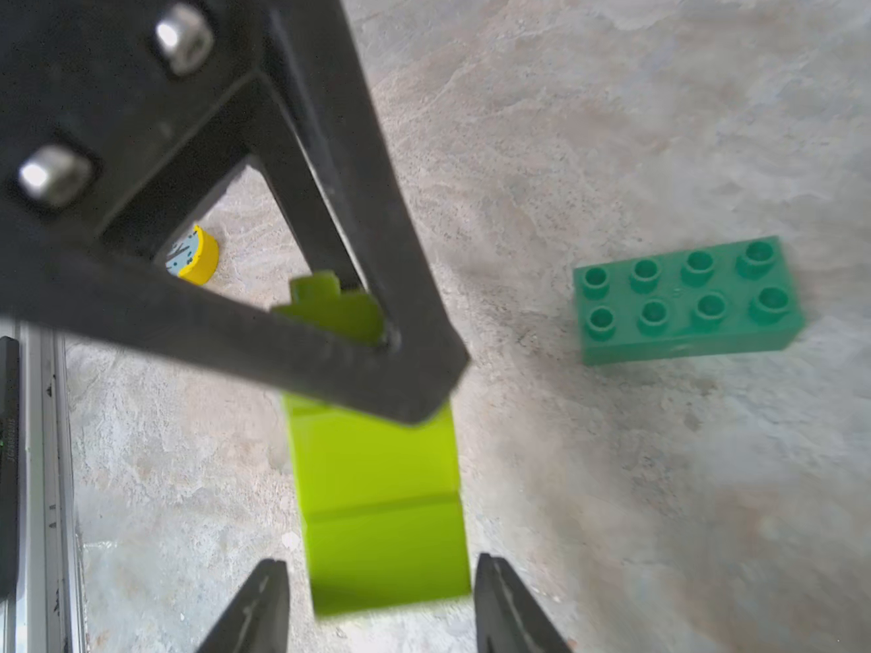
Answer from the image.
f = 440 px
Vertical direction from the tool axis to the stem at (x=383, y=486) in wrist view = Up
